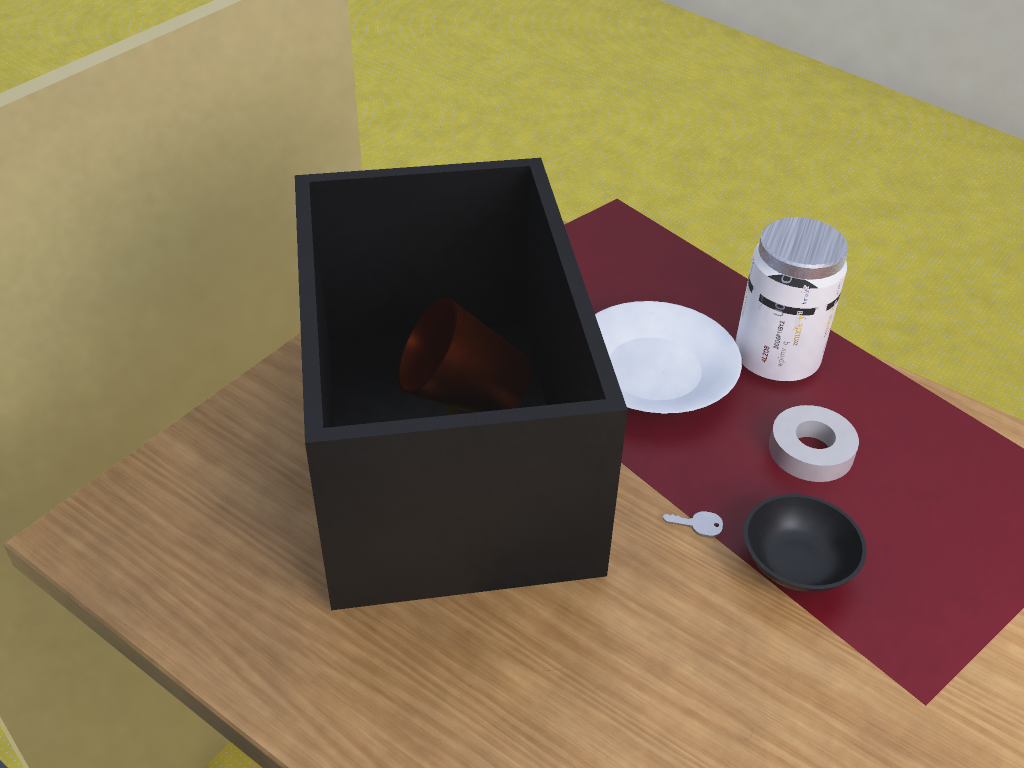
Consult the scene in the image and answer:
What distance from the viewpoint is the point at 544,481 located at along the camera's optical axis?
0.727 meters

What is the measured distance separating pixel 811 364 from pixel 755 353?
0.162 ft

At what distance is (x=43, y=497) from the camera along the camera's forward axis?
1.127 meters

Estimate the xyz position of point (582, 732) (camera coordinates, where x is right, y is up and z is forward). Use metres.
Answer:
(0.046, -0.226, 0.718)

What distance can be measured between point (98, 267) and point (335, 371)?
0.278 metres

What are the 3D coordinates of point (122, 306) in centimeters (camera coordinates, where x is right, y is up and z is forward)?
(-38.8, 7.7, 110.3)

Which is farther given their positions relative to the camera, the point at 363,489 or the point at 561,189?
the point at 561,189

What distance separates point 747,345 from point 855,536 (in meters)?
0.212

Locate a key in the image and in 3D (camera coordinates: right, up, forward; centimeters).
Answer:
[699, 523], at (14.3, -10.6, 84.4)

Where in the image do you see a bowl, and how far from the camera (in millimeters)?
(804, 542), 831 millimeters

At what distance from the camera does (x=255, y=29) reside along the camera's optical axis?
1.090 m

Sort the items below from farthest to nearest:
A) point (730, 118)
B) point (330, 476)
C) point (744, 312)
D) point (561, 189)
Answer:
point (730, 118)
point (561, 189)
point (744, 312)
point (330, 476)

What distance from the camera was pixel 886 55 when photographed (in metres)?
3.113

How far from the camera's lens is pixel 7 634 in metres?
1.168

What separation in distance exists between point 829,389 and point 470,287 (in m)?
0.325

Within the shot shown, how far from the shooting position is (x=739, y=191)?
2751 millimetres

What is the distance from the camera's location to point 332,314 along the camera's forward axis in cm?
97.1

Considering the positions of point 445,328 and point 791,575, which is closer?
point 791,575

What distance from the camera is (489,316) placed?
3.285ft
